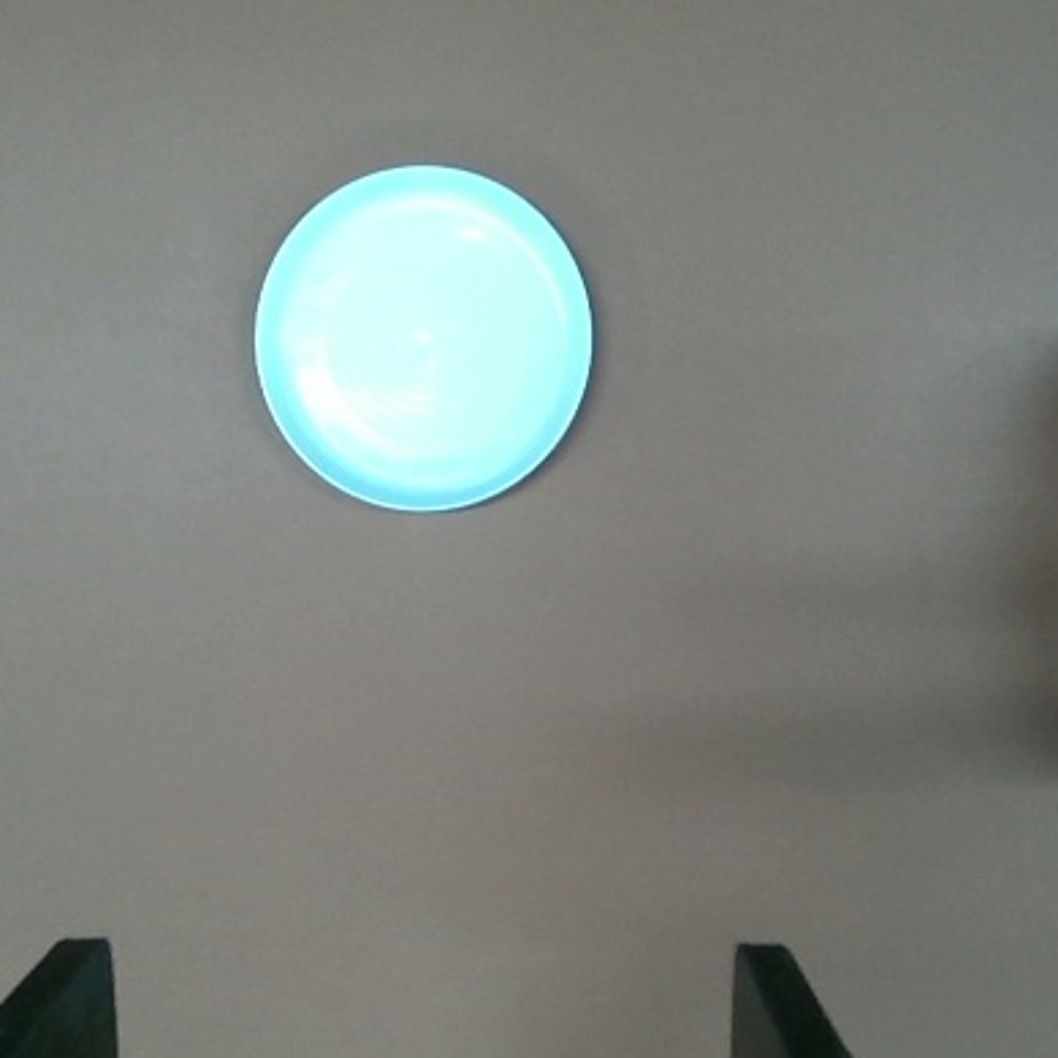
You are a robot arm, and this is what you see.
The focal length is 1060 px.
8 cm of clearance, enough for the light blue plate located at <421, 307>? -> No
